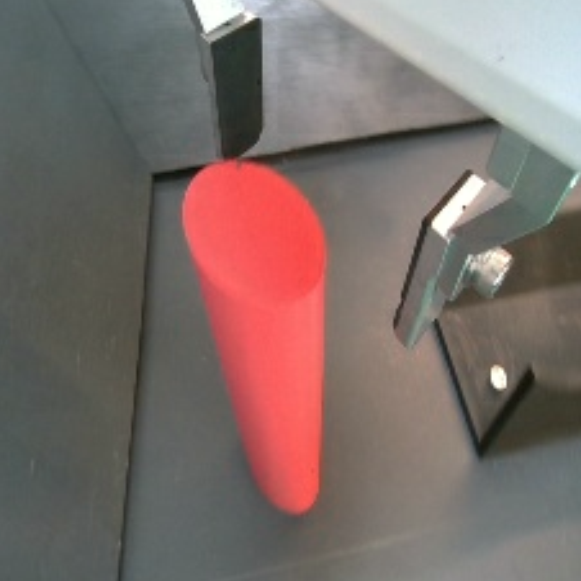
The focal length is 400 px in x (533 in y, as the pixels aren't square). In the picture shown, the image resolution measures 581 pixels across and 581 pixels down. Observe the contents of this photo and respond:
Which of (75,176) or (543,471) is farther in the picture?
(75,176)

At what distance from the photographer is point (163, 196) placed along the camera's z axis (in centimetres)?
35.3

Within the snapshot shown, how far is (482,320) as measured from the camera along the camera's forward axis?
273mm

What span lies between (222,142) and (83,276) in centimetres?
16.4

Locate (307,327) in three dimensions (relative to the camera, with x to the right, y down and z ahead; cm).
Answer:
(0.5, 0.8, 11.9)

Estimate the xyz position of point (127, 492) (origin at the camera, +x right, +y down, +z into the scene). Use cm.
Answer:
(-9.7, 9.0, 23.6)

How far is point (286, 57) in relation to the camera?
354 millimetres

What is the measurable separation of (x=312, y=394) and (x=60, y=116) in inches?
10.52

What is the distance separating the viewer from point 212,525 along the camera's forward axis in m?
0.226

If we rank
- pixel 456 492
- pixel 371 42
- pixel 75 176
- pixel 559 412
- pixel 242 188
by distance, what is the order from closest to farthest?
1. pixel 242 188
2. pixel 559 412
3. pixel 456 492
4. pixel 75 176
5. pixel 371 42

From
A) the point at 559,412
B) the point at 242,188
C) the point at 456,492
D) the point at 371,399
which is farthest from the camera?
the point at 371,399

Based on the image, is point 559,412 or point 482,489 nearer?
point 559,412

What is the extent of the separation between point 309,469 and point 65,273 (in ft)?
0.585

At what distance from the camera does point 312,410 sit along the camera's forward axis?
15.8 centimetres

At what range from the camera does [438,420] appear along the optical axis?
0.817 feet

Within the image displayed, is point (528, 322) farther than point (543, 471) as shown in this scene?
Yes

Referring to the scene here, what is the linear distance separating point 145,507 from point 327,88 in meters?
0.287

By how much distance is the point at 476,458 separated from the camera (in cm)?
23.7

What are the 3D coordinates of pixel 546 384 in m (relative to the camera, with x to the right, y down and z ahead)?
(0.117, 0.032, 0.182)

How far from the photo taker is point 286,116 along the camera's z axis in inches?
14.14

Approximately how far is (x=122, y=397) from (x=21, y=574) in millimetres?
87

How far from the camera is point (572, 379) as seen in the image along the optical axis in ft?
0.623

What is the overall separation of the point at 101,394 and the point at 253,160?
202mm
